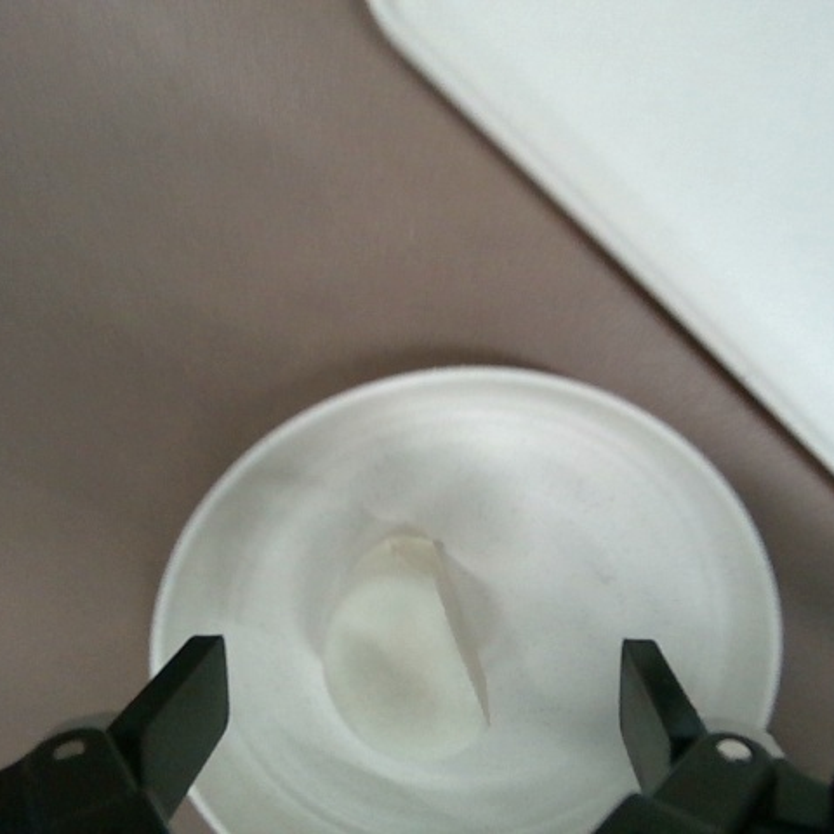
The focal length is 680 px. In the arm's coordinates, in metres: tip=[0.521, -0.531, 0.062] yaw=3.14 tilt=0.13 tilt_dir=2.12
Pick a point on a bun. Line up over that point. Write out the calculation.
Bun: at (409, 652)
Where the gripper would land: (422, 596)
Error right in the picture ≈ -0.004 m
Error up in the picture ≈ -0.014 m
Picture right, in the arm's axes = (cos(yaw), sin(yaw)) = (cos(3.14), sin(3.14)) = (-1.000, 0.002)
Picture up, in the arm's axes = (-sin(yaw), cos(yaw)) = (-0.002, -1.000)
Move = error right · picture right + error up · picture up = -0.004 · (-1.000, 0.002) + (-0.014) · (-0.002, -1.000) = (0.004, 0.014) m
Target = tip + move = (0.521, -0.531) + (0.004, 0.014) = (0.525, -0.517) m
Length of the move = √(0.004² + 0.014²) = 0.015 m
Lined up already (within 0.02 m)? 0.015 < 0.02, so yes
